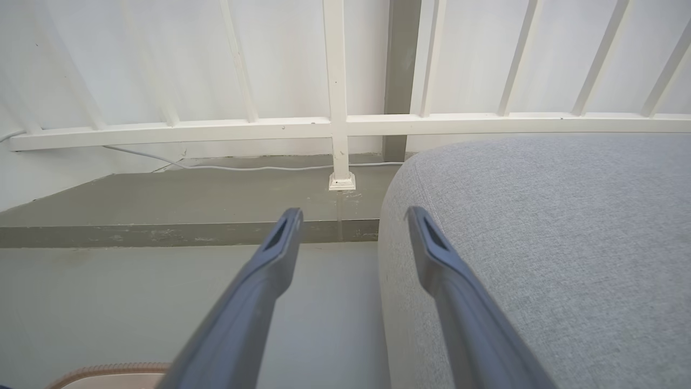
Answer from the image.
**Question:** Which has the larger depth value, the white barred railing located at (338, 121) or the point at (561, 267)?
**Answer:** white barred railing located at (338, 121)

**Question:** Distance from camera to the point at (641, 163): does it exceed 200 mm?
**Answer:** yes

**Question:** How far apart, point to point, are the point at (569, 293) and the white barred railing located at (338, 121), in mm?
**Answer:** 519

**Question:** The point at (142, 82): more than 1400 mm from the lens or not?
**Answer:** no

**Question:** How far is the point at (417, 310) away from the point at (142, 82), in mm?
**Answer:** 960

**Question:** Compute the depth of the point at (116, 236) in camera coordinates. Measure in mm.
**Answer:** 629

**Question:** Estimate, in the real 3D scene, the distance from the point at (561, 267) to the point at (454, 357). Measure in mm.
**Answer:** 156

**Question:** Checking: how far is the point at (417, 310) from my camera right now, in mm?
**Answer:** 219

